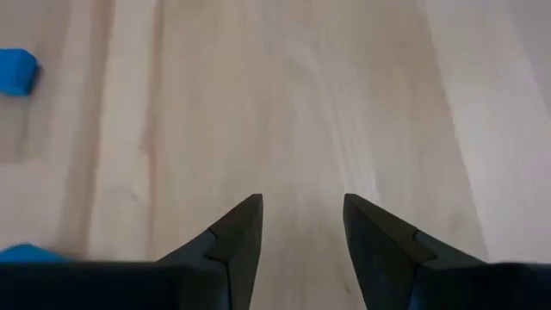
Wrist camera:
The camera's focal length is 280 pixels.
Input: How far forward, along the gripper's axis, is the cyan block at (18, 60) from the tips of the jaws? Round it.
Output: 13 cm.
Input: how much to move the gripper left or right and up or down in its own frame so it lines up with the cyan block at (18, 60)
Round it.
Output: Left 21 cm / up 5 cm.
